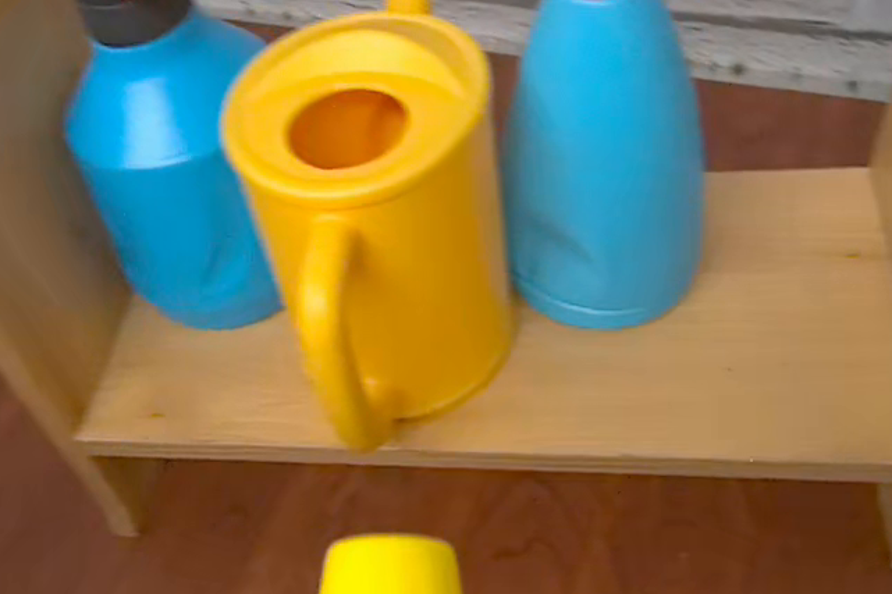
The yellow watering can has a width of 3.4 inches.
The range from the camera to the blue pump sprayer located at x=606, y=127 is 13.5 inches.
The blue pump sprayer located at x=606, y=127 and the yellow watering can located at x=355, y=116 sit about 3.6 inches from each other.
